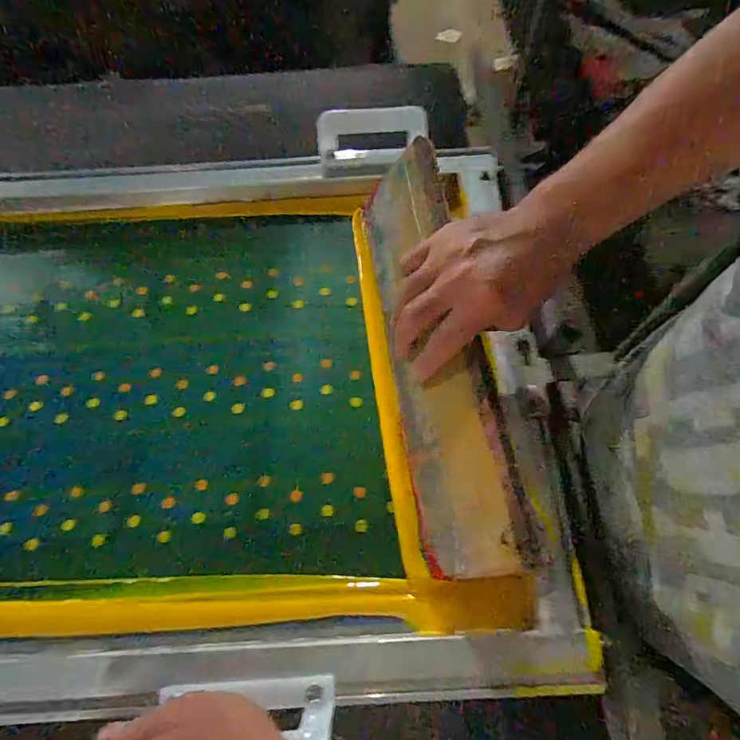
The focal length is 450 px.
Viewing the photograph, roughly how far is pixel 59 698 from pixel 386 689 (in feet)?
0.79

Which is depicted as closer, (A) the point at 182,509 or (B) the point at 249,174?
(A) the point at 182,509

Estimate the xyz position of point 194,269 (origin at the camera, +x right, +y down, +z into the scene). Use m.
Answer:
(-0.195, -0.112, 0.504)

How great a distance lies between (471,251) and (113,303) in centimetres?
38.6

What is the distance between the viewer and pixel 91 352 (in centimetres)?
46.7

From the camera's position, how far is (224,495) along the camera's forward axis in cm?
40.3

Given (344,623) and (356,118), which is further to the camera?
(356,118)

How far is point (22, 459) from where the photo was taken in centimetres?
42.2

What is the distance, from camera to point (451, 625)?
1.141 ft

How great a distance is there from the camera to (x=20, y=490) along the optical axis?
16.21 inches

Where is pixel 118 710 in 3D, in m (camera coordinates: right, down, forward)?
(-0.179, 0.242, 0.322)

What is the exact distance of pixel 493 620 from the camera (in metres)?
0.35

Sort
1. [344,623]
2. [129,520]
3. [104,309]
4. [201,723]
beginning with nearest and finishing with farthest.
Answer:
[201,723] < [344,623] < [129,520] < [104,309]

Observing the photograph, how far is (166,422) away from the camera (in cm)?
43.2

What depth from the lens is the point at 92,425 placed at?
433mm

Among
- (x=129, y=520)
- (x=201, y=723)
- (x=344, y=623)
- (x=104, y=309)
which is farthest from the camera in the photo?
(x=104, y=309)

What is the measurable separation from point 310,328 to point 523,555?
0.29m

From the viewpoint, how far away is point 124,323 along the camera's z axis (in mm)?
481

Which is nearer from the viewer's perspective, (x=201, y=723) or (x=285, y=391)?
(x=201, y=723)

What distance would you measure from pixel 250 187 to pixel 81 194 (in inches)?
7.74

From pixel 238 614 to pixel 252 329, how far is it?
262mm

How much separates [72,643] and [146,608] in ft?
0.20

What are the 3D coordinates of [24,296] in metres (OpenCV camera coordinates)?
(-0.376, -0.080, 0.492)
